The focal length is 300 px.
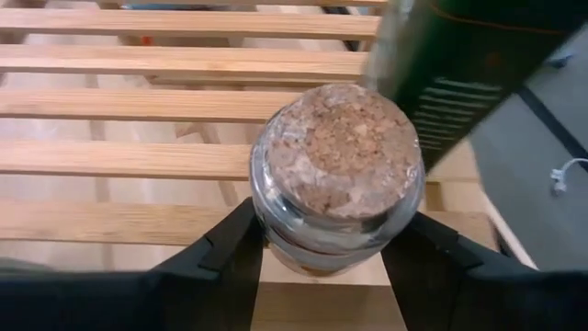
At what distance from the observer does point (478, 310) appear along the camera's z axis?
0.180 ft

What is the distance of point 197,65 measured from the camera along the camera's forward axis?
0.138m

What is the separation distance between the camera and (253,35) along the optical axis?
0.148m

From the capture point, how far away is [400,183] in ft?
0.220

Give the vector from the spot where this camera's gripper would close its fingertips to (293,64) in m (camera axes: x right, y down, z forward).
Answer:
(-0.010, -0.065, 0.029)

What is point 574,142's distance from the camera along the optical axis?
1.209 meters

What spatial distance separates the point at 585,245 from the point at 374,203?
4.444 ft

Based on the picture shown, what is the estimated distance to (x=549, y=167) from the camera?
1124 mm

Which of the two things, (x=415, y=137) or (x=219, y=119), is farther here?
(x=219, y=119)

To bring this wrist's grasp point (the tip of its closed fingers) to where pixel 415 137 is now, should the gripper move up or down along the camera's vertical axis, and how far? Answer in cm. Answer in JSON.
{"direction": "up", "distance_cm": 2.5}

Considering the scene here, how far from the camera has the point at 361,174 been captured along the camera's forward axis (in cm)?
6.7

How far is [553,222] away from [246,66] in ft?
4.196

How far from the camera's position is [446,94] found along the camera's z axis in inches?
3.21

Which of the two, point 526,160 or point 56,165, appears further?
point 526,160

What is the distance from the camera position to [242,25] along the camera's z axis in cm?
14.8

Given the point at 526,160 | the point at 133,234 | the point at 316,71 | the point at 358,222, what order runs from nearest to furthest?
the point at 358,222 < the point at 133,234 < the point at 316,71 < the point at 526,160

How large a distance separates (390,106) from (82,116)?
0.422 ft

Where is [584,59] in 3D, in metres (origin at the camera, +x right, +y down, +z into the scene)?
(1.393, -0.505, 1.412)

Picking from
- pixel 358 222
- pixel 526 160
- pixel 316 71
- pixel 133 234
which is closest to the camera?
pixel 358 222

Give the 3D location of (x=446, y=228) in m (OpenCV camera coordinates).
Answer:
(0.041, 0.017, 0.079)

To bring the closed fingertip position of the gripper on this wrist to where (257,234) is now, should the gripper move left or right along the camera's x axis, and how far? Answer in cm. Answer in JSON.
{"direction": "left", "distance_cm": 2.1}

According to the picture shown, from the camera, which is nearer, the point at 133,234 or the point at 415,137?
the point at 415,137

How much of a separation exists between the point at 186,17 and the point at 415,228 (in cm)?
14.6

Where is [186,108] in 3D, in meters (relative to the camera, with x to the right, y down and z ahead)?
(-0.046, -0.025, 0.129)

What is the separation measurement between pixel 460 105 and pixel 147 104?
0.395 ft

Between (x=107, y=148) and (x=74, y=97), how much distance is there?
0.034 m

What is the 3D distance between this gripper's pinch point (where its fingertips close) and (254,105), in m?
0.055
